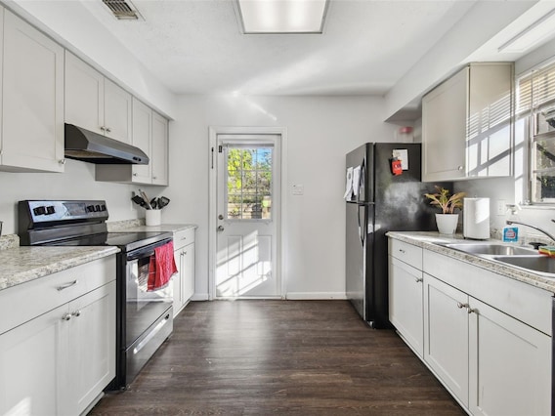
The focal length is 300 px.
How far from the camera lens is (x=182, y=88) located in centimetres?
333

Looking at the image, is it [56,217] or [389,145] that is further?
[389,145]

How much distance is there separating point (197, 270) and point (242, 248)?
0.58 metres

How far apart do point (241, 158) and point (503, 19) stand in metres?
2.62

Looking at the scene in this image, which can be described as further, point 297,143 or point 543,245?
point 297,143

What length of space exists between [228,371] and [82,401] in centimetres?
87

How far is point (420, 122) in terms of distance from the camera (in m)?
3.40

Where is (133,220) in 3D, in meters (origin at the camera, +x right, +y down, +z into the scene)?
(-1.52, 0.13, 3.17)

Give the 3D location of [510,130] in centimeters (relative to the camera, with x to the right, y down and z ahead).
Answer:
(163, -54, 208)

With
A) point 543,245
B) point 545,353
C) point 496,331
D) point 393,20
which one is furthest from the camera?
point 393,20

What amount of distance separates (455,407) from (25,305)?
226 cm

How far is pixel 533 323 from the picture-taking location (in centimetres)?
117

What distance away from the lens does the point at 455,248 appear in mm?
1806

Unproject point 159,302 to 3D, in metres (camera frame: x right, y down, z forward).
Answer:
(-0.93, 0.75, 2.37)

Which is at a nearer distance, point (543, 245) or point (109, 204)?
point (543, 245)

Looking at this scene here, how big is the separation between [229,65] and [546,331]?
9.31ft

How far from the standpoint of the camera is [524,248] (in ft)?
5.98

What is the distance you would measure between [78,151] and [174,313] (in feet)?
5.39

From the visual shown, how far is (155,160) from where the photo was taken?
318 centimetres

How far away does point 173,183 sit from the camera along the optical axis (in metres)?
3.54

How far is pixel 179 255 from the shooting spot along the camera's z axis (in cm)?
298

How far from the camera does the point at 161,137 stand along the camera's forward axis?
334 centimetres

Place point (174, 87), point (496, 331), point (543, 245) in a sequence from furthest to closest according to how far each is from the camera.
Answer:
point (174, 87) > point (543, 245) > point (496, 331)
